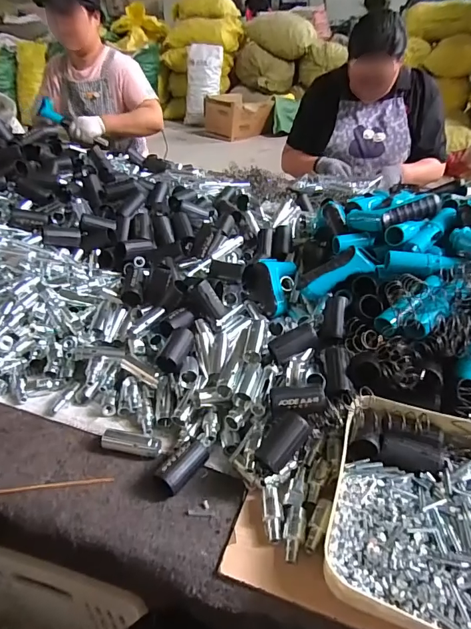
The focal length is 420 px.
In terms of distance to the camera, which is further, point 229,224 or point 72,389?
point 229,224

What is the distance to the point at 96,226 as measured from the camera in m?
0.771

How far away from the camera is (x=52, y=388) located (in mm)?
599

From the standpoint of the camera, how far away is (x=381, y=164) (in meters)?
1.476

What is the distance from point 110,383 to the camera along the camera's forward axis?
585 millimetres

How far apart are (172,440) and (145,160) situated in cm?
83.3

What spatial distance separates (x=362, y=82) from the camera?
1369mm

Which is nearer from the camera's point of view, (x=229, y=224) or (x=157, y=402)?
(x=157, y=402)

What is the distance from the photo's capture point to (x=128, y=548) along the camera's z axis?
42.0 cm

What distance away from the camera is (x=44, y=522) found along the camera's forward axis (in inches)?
17.83

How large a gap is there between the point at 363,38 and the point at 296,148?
406mm

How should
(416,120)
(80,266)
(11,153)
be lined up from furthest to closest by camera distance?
1. (416,120)
2. (11,153)
3. (80,266)

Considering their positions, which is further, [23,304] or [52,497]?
[23,304]

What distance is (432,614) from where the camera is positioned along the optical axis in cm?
32.8

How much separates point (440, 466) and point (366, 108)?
1.392m

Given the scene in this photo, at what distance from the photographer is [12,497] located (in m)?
0.470

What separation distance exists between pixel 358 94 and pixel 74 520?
1.466 m

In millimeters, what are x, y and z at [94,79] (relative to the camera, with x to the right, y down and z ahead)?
(-554, -923, 1654)

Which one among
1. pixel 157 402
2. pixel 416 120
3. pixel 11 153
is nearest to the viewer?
pixel 157 402

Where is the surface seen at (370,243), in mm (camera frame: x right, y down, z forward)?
(216, -113, 671)

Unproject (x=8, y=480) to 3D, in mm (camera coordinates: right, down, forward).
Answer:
(-263, 192, 487)

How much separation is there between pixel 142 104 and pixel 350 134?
0.800 metres

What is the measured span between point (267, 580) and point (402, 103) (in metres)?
1.547
